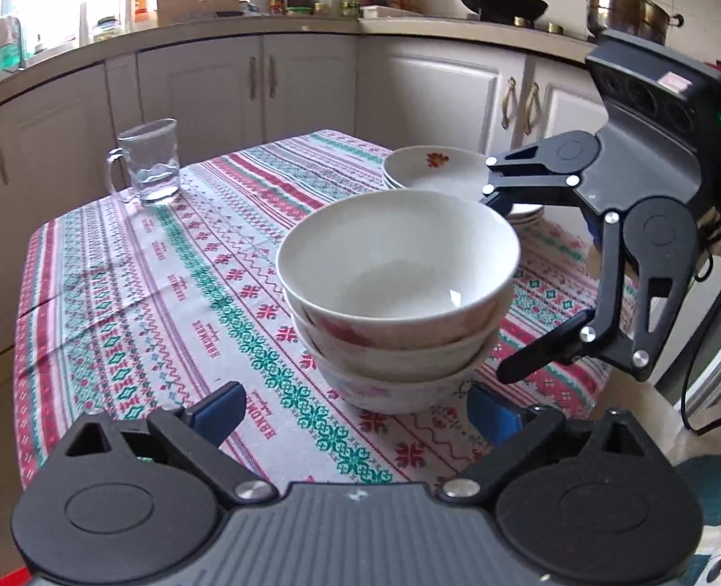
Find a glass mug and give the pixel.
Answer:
[148,163]

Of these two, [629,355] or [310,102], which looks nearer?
[629,355]

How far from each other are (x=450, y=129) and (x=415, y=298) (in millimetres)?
922

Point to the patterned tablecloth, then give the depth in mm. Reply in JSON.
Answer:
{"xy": [172, 287], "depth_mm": 266}

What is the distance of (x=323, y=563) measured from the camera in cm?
3.8

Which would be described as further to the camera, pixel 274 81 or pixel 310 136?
pixel 274 81

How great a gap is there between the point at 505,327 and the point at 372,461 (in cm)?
14.0

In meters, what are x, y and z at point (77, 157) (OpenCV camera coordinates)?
(-0.740, -0.362, 0.654)

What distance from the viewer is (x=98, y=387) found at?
18.4 cm

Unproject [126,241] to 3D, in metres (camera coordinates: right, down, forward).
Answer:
(-0.255, -0.058, 0.322)

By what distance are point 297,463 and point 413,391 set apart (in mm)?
73

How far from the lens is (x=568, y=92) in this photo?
0.640 meters

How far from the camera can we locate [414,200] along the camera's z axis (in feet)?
0.641

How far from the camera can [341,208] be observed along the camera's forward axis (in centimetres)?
19.6

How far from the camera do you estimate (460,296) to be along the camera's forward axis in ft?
0.624

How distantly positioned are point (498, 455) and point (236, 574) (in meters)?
0.061

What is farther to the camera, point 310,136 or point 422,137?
point 422,137

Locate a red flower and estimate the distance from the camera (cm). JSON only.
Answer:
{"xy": [437, 158], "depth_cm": 41.8}

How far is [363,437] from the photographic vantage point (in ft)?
0.584

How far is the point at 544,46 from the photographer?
587mm
